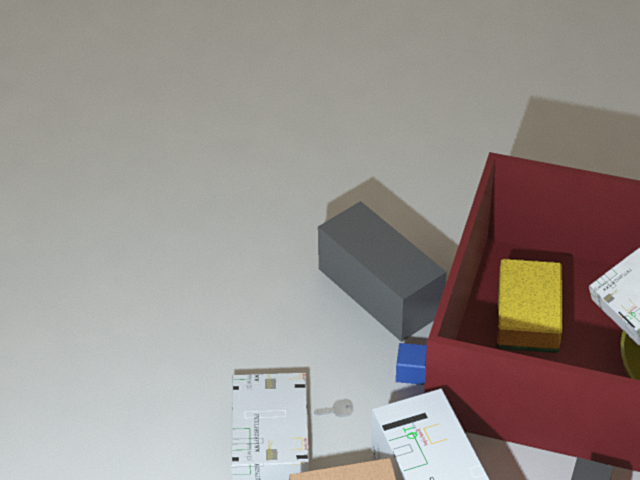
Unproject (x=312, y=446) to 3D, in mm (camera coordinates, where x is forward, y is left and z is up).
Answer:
(1428, 7, -195)

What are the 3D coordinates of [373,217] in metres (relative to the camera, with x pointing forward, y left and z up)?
(1.549, -0.055, 0.023)

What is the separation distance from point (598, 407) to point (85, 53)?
2.670 feet

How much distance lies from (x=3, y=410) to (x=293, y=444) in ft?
0.95

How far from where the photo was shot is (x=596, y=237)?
1562mm

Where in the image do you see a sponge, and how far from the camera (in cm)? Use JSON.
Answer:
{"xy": [529, 306], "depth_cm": 149.9}

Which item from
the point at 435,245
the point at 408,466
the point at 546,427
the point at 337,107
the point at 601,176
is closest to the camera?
the point at 408,466

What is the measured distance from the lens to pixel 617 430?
4.494ft

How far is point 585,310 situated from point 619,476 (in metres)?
0.20

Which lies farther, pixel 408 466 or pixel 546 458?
pixel 546 458

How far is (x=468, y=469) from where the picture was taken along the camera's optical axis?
130.9 centimetres

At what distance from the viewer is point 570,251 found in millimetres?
1587

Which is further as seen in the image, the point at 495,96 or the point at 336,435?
the point at 495,96

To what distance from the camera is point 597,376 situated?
1329 millimetres

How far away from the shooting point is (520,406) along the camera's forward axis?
138.6 centimetres

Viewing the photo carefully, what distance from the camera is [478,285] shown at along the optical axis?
5.130ft

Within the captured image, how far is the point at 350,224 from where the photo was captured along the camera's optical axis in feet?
5.06

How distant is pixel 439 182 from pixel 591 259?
0.641 feet

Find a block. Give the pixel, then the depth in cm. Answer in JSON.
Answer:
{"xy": [411, 364], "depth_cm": 145.9}
